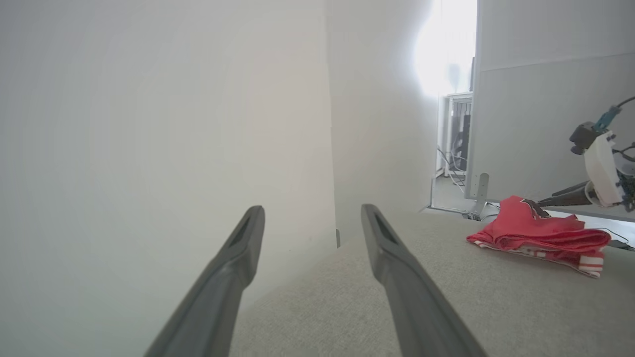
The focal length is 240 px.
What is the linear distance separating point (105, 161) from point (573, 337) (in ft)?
1.71

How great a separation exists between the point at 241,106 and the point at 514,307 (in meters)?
0.45

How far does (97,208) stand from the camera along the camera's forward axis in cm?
28.1

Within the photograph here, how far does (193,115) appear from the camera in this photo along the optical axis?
34.7 centimetres

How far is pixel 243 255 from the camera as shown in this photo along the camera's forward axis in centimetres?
7.8

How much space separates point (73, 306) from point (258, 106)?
14.79 inches

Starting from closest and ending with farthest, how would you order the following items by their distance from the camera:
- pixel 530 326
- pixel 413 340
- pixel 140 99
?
pixel 413 340, pixel 530 326, pixel 140 99

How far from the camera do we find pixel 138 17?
10.86 inches

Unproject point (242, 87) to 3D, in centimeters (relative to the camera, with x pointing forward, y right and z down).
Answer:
(39.9, -12.4, -16.9)

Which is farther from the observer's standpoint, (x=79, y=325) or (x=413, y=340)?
(x=79, y=325)

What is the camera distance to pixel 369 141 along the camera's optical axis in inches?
30.44

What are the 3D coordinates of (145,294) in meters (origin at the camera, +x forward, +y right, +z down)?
(0.329, -0.240, 0.146)

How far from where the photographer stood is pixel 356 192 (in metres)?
0.75

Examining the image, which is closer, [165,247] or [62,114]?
[62,114]

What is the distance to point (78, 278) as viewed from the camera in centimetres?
27.3

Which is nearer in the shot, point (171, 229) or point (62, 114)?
point (62, 114)

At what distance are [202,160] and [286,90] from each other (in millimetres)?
217

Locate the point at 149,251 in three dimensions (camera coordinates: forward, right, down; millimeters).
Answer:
(329, -233, 86)

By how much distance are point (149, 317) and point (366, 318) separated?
1.008 ft

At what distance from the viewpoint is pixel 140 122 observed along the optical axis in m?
0.30

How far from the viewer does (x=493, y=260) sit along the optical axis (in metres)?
0.34

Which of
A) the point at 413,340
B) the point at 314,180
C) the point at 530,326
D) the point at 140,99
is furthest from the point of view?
the point at 314,180

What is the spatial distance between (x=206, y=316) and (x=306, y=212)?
499mm
